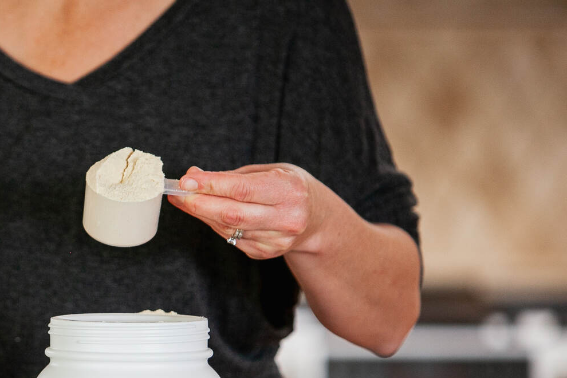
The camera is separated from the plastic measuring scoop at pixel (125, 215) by 1.37 m.
